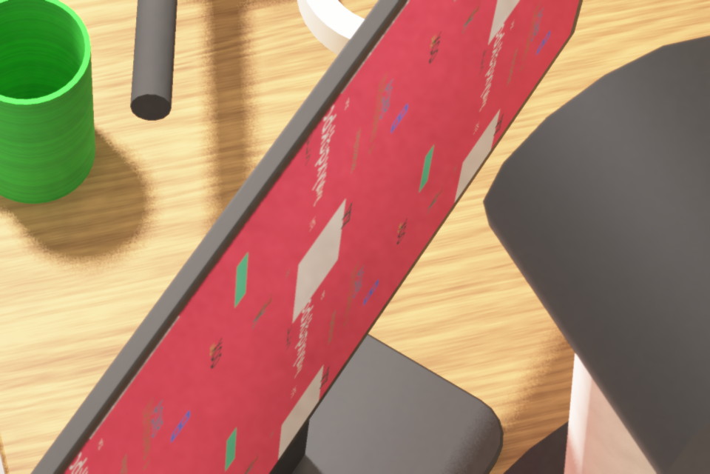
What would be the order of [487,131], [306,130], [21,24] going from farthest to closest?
[21,24], [487,131], [306,130]

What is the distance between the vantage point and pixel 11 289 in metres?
1.49

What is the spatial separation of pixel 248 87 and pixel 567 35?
21.6cm

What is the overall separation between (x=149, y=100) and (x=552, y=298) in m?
0.52

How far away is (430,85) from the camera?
1175 millimetres

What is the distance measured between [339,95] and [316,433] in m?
0.45

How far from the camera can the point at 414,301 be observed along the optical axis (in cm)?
149.9

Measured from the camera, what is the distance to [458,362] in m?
1.48

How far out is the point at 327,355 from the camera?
1.29m

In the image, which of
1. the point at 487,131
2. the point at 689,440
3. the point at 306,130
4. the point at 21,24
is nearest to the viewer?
the point at 689,440

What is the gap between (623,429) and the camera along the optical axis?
972 millimetres

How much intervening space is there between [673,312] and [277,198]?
0.22 metres

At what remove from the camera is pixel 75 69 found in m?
1.49

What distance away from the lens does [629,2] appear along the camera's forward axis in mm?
1601

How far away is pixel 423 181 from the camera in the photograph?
128.1 cm

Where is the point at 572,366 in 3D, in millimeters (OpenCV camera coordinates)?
(123, 73, 1486)

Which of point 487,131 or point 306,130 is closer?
point 306,130

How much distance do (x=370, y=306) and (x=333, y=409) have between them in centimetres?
14.0

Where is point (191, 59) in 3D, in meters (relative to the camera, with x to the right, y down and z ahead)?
(-0.097, -0.106, 1.562)

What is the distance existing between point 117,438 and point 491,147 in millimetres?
460

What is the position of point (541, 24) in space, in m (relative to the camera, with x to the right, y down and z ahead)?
(0.096, -0.109, 1.348)
